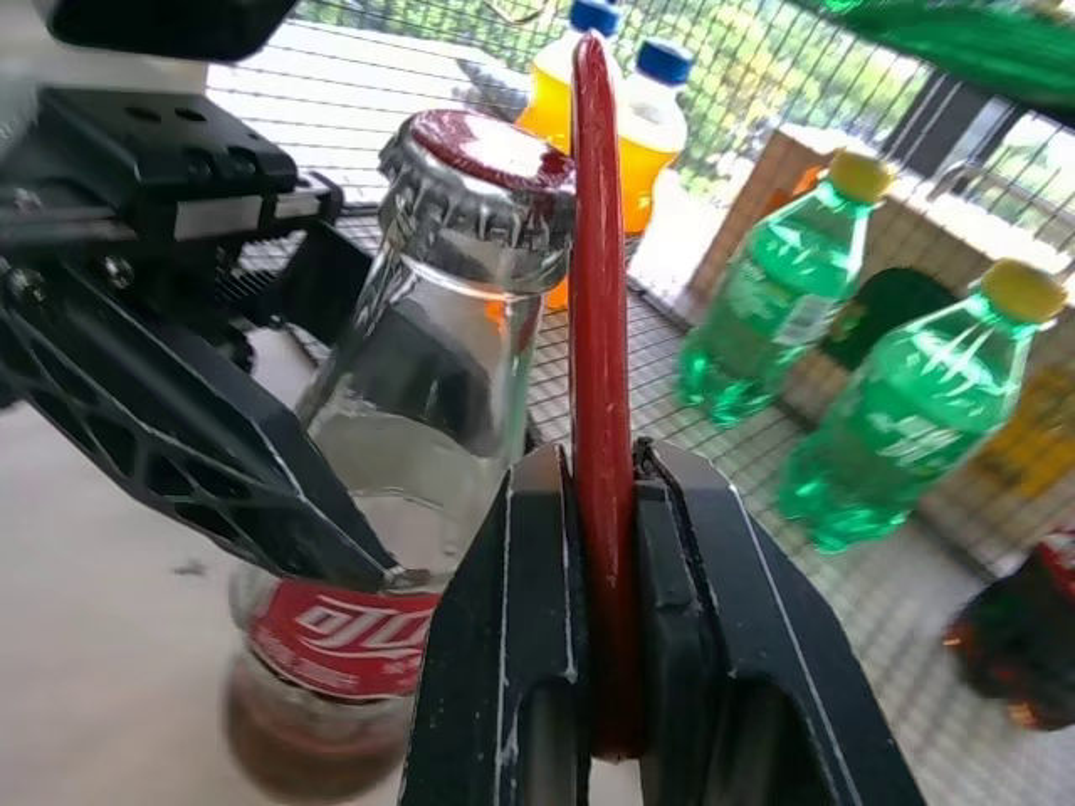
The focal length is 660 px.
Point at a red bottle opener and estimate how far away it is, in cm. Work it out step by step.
Location: (598, 303)
Edges: (585, 36), (615, 757)
Apparent span = √((615 - 585)² + (757 - 36)²) = 722 px
True span ≈ 9.0 cm
Distance = focal length · true span / apparent span = 660 · 9.0 / 722 = 8.2 cm
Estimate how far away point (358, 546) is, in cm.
10.6
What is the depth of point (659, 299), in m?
0.47
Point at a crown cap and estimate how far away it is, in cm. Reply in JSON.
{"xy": [479, 167], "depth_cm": 10.0}
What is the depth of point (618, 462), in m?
0.07
